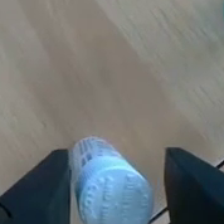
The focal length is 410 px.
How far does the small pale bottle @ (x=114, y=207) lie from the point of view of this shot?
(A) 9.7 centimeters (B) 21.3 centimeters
A
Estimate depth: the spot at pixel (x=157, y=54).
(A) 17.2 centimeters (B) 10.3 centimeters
A
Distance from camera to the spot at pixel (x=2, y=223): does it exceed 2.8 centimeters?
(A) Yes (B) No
A
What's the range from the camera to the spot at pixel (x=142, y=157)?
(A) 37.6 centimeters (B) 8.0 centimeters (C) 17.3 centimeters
C
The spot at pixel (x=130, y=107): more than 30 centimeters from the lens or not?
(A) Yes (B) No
B
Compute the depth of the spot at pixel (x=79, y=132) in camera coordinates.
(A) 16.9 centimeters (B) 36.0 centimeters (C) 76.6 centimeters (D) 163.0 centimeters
A
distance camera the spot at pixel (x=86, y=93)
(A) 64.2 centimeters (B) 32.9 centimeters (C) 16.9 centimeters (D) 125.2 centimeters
C
